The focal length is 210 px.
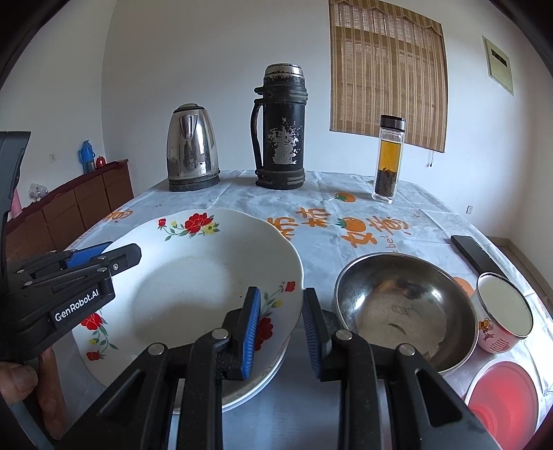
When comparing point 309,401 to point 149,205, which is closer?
point 309,401

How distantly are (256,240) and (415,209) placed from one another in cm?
43.3

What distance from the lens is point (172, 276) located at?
0.18 metres

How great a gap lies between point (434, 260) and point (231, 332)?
0.31 meters

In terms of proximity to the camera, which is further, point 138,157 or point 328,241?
point 138,157

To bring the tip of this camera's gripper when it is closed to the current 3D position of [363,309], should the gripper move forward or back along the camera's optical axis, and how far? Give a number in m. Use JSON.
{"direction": "forward", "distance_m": 0.031}

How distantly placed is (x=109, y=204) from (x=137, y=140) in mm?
676

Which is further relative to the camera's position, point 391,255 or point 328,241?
point 328,241

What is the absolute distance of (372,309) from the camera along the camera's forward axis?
159 millimetres

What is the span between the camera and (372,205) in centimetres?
43.6

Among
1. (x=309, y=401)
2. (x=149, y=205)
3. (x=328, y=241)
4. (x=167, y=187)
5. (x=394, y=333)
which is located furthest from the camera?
(x=167, y=187)

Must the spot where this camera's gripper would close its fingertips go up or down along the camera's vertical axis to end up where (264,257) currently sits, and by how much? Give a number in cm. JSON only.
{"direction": "up", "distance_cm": 2.2}

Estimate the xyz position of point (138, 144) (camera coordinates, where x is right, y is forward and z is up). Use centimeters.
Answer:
(-138.2, 161.1, 93.4)

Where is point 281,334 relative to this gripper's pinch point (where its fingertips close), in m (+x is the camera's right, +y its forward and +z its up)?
(0.000, -0.023, -0.014)

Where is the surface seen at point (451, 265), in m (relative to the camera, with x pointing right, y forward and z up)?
(0.265, 0.245, -0.040)

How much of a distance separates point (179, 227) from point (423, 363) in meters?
0.21

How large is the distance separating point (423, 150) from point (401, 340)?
1.93 metres

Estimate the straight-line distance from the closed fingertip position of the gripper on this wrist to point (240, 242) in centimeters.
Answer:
7.4

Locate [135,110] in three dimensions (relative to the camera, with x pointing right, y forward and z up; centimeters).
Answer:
(-139.0, 143.4, 125.0)

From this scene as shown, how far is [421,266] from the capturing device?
0.16 m

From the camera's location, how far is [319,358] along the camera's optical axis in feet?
0.23

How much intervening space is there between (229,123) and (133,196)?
4.390 ft

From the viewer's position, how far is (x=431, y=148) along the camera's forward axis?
139.4 cm

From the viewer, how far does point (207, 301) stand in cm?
16.1

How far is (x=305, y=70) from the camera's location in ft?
4.11

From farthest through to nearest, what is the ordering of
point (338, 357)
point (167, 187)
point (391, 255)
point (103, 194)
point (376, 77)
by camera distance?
point (103, 194)
point (376, 77)
point (167, 187)
point (391, 255)
point (338, 357)

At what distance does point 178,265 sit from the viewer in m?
0.18
